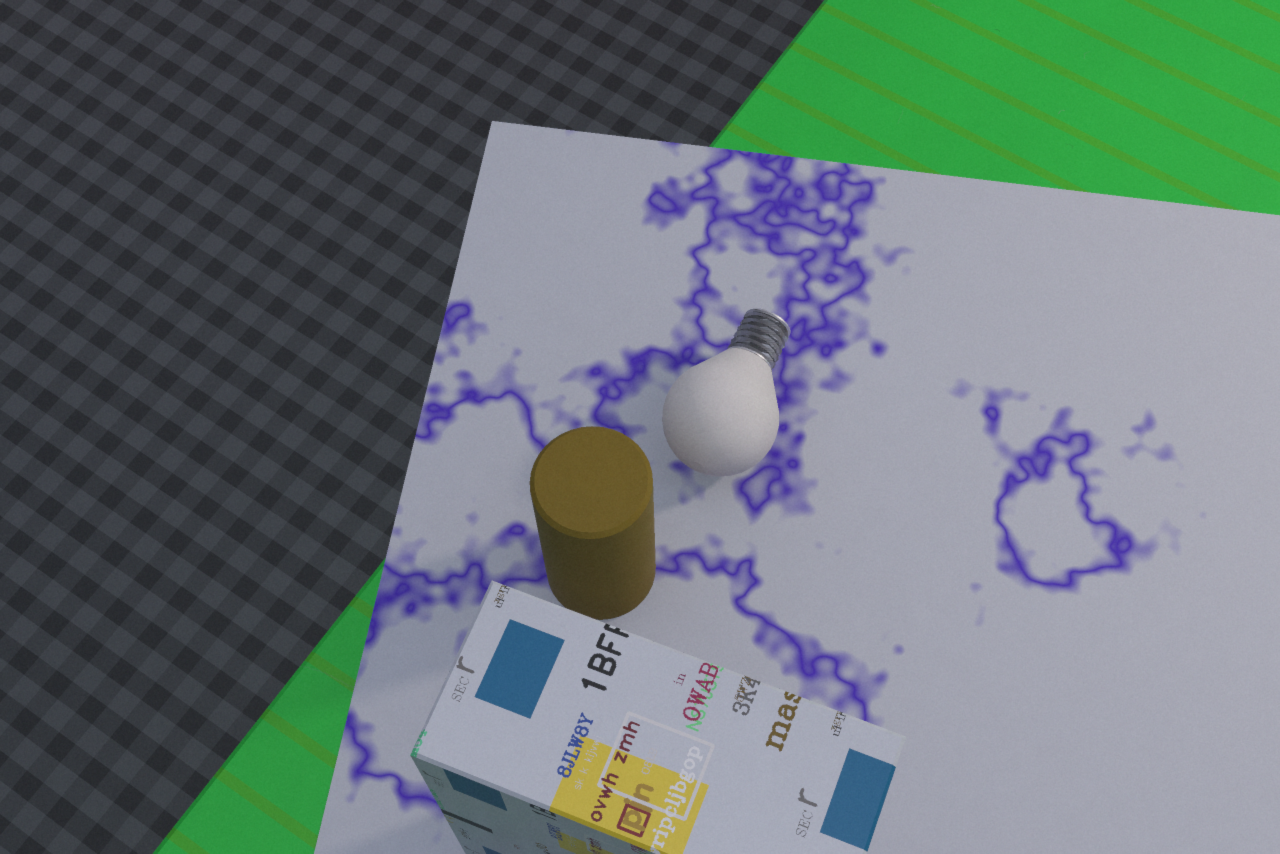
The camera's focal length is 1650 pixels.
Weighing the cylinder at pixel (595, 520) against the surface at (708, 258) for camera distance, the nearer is the cylinder at pixel (595, 520).
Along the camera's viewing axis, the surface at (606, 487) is 0.468 m out.
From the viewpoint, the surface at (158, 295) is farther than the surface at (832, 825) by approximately 1.245 m.
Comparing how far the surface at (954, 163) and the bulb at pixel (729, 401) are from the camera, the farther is the surface at (954, 163).
